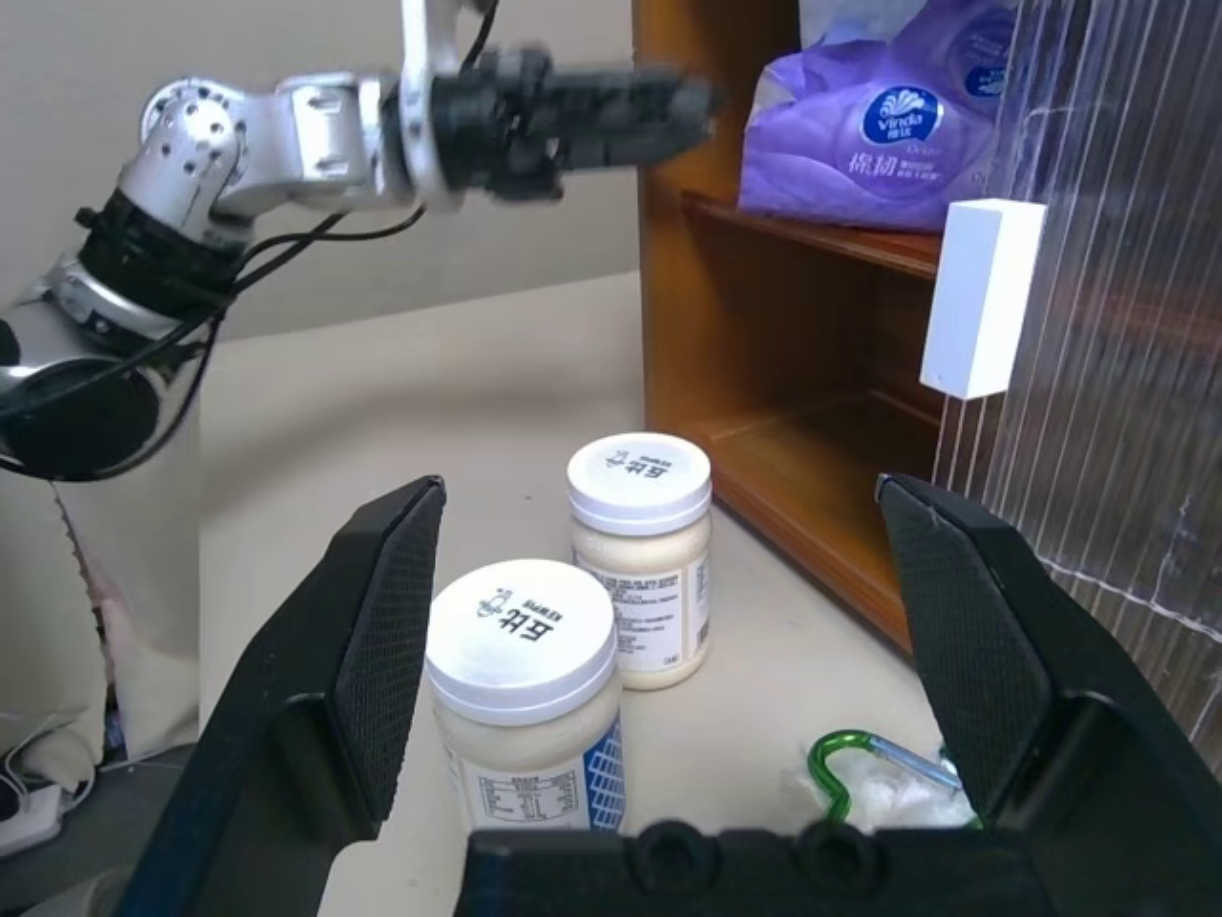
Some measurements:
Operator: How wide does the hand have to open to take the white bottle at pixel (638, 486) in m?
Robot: 0.048 m
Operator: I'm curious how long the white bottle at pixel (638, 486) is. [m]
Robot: 0.097 m
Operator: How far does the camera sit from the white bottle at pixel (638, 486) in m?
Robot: 0.265 m
